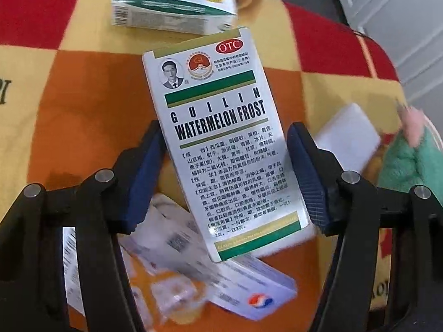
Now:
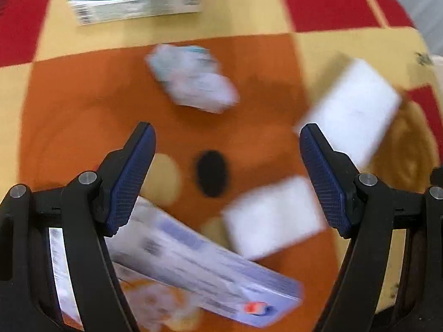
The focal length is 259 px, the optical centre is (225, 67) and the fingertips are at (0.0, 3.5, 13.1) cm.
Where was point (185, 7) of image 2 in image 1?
[217, 31]
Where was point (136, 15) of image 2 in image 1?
[171, 29]
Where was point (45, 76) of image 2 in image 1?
[68, 67]
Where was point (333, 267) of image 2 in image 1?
[322, 269]
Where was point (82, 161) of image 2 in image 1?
[100, 156]
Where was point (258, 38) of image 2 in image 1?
[272, 71]
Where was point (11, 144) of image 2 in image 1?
[22, 128]
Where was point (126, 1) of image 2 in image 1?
[167, 14]
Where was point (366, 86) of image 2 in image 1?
[355, 125]
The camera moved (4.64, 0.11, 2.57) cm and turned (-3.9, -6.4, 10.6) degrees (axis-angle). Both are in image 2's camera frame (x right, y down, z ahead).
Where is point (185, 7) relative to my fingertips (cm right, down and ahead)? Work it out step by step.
Same point in image 1: (217, 31)
Lens distortion: small
With the camera's turn undone = (217, 31) rotated by (3.9, 6.4, -10.6) degrees = (238, 12)
Shift in x = 238 - 185 = 53 px
Pixels from centre = 238 - 225 = 13 px
Depth = (focal length * move right - pixels from centre * move ahead) / shift = (259 * 4.64 - 13 * 2.57) / 53 = (1201.76 - 33.41) / 53 = 1168.35 / 53 = 22.0 cm
Right of the camera = (x - centre x) * depth / focal length = (185 - 225) * 22.0 / 259 = -3.4 cm
Down from the camera = (y - centre y) * depth / focal length = (7 - 67) * 22.0 / 259 = -5.1 cm
Offset = (right, down, depth) - fingertips = (-3.4, -5.1, 22.0) - (0.0, 3.5, 13.1) = (-3.4, -8.6, 8.9) cm
Between the fingers? no
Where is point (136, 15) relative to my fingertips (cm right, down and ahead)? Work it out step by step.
Same point in image 1: (171, 29)
Lens distortion: small
With the camera's turn undone = (171, 29) rotated by (3.9, 6.4, -10.6) degrees = (192, 20)
Shift in x = 192 - 136 = 56 px
Pixels from centre = 192 - 225 = -33 px
Depth = (focal length * move right - pixels from centre * move ahead) / shift = (259 * 4.64 - (-33) * 2.57) / 56 = (1201.76 - (-84.81)) / 56 = 1286.57 / 56 = 23.0 cm
Right of the camera: about -8.3 cm
Down from the camera: about -4.8 cm
Offset = (right, down, depth) - fingertips = (-8.3, -4.8, 23.0) - (0.0, 3.5, 13.1) = (-8.3, -8.3, 9.9) cm
Between the fingers? no
